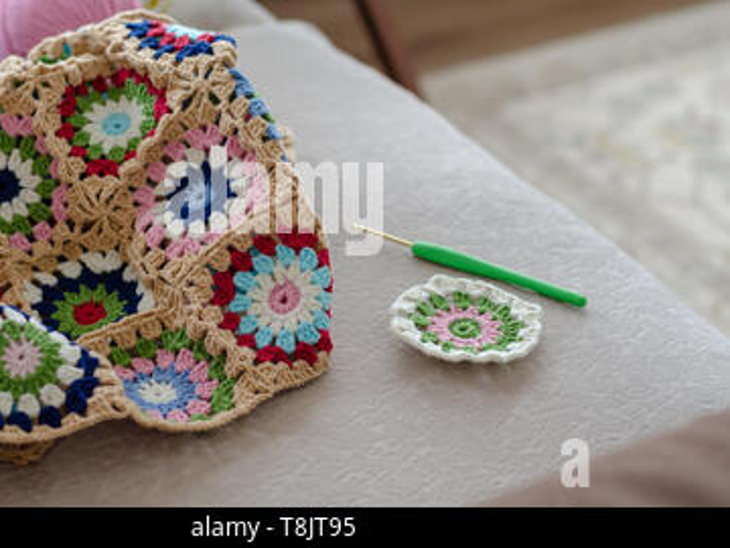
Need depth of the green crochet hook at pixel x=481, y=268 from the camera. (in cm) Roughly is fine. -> The depth is 95 centimeters.
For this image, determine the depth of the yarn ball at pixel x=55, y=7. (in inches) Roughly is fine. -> About 42 inches from the camera.
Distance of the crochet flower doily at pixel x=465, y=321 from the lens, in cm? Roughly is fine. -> I'd say 92 centimeters.
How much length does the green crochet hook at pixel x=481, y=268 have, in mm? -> Maybe 147 millimeters.
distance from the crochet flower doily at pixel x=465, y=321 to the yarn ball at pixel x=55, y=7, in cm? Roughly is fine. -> Estimated: 36 centimeters.
